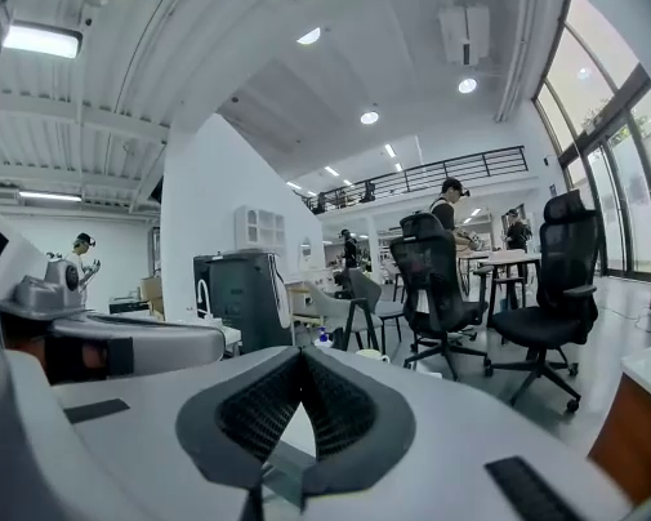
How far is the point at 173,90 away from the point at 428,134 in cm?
658.5

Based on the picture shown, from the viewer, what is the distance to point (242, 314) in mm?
1526

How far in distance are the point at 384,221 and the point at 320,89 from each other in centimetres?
436.7

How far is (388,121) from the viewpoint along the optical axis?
17.191ft

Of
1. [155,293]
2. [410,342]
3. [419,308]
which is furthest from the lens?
[155,293]

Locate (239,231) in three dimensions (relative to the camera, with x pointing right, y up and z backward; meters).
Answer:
(-1.377, 0.464, -2.915)

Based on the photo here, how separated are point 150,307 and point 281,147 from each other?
275.20 inches

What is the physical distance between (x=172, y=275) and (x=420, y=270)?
195.8cm

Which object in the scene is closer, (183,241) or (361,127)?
(183,241)

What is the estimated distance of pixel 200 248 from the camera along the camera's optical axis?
7.604 ft

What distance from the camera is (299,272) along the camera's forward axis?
401.1 centimetres

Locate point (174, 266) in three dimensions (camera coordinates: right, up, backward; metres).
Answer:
(-1.297, -0.060, -1.404)

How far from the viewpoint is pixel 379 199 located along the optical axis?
5.813 m

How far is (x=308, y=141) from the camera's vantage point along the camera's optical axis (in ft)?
21.254

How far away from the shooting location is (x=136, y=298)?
2.157 meters

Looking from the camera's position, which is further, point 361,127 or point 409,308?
point 361,127

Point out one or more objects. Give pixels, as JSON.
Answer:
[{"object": "cup", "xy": [373, 356]}]

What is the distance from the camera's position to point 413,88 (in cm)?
410.9
